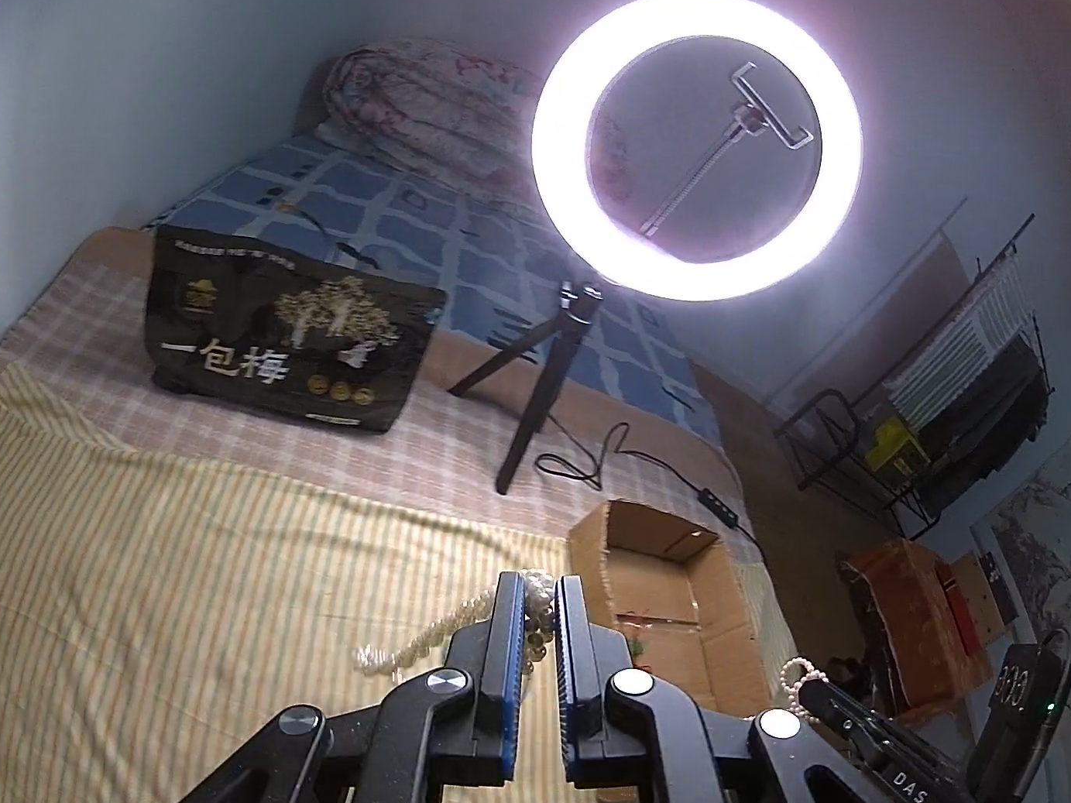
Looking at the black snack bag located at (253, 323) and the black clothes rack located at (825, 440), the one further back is the black clothes rack.
